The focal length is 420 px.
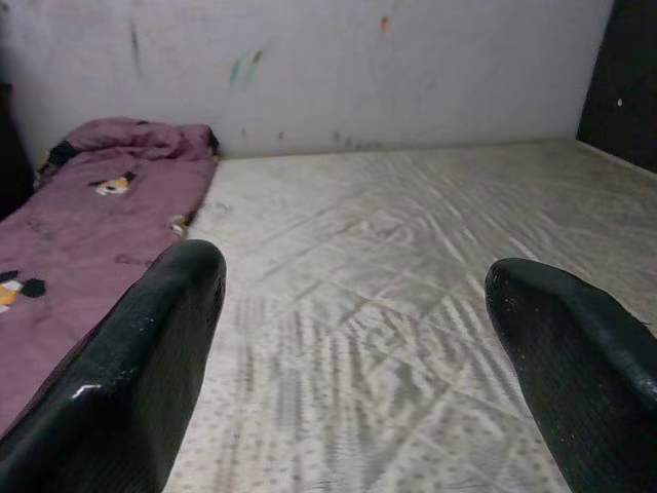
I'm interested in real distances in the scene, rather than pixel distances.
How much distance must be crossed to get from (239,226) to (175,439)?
878mm

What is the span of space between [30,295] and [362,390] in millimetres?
578

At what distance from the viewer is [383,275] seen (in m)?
0.763

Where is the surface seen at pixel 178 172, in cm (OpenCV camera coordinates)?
(-41.7, -20.6, 113.9)

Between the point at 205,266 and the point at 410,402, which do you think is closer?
the point at 205,266

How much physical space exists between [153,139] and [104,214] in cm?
35.2

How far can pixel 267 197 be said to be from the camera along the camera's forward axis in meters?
1.061

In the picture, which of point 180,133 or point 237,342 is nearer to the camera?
point 237,342

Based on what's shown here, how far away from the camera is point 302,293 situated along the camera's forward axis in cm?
72.2

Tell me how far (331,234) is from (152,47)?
0.785m

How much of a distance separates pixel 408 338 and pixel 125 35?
44.18 inches

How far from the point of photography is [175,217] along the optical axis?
3.011 ft

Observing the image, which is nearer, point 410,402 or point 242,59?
point 410,402

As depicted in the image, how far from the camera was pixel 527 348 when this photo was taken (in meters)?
0.086

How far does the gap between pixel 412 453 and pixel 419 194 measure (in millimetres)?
714

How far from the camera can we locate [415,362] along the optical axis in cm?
58.2

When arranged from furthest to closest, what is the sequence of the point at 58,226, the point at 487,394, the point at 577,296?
the point at 58,226
the point at 487,394
the point at 577,296

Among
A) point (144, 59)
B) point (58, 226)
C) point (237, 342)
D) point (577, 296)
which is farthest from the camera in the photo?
point (144, 59)

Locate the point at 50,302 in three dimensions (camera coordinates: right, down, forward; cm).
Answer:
(-45.6, 8.9, 67.8)

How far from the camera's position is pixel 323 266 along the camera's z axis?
790 millimetres

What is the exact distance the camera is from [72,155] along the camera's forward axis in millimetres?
1198

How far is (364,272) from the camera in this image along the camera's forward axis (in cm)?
77.0

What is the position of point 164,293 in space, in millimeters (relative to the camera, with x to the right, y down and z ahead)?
(-29, 8, 73)
